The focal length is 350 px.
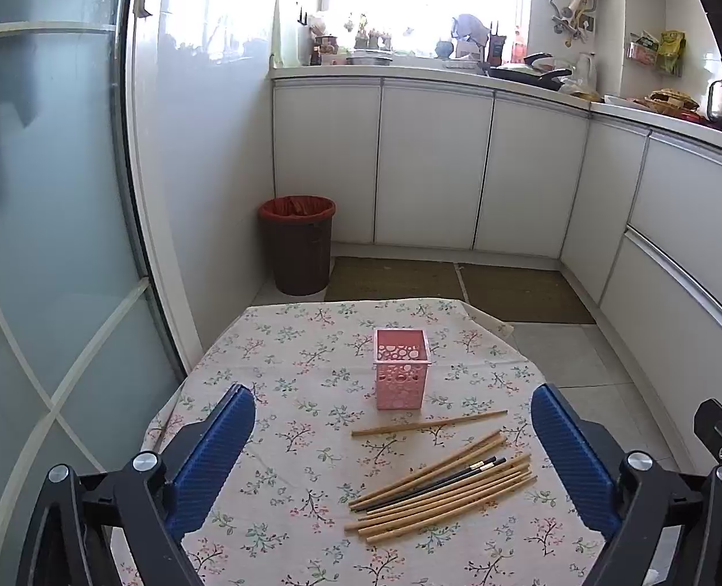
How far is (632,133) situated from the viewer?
0.771m

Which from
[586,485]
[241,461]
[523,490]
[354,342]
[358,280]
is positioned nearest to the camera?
[586,485]

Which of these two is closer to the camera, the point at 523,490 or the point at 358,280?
the point at 523,490

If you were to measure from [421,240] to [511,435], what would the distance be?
1.026 meters

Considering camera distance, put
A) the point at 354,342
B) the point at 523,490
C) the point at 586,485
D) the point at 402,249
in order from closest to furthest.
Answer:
the point at 586,485 < the point at 523,490 < the point at 354,342 < the point at 402,249

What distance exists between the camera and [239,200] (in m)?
1.008

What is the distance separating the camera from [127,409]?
406 mm

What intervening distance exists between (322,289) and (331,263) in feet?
0.648

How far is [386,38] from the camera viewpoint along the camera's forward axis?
4.731 ft

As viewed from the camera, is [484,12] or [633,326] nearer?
[633,326]

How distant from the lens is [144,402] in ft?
1.490

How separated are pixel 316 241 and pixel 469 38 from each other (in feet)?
3.891

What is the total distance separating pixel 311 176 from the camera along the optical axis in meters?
1.277

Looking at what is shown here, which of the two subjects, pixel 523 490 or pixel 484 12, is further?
pixel 484 12

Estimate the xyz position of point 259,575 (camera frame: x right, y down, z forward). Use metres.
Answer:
(-0.121, 0.307, 0.283)

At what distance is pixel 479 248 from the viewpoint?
1378 mm

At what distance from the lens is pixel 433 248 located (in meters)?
1.411

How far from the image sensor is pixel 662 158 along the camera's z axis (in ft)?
2.141

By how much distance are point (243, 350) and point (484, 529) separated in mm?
484

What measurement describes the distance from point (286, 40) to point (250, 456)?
1339 mm

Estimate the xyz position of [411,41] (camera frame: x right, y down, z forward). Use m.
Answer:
(0.221, -1.270, 1.443)

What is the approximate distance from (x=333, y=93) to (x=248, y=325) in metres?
0.883

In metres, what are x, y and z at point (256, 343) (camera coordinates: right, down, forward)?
(-0.193, 0.092, 0.626)
